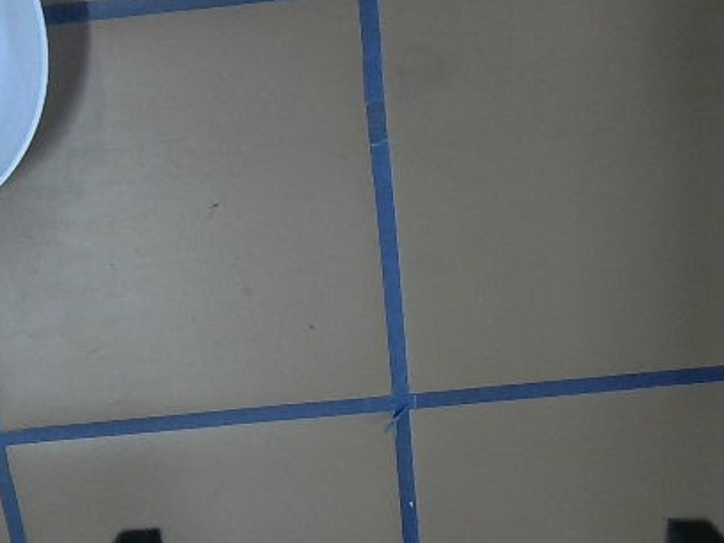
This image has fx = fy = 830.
Q: depth of point (89, 461)
Answer in a sentence.
A: The camera is 50.7 cm from point (89, 461).
Q: What's the z-distance of point (290, 225) from the camera? Tell me briefly.
A: Somewhere near 46.4 cm.
Q: Identify whichever of point (673, 127) and point (337, 517) lies farther from the camera. Answer in a sentence.
A: That would be point (337, 517).
Q: From the camera's point of view, is point (491, 533) more than 70 cm away?
A: no
Q: Say the depth of point (477, 440). Tell me briefly.
A: Around 50.6 cm.
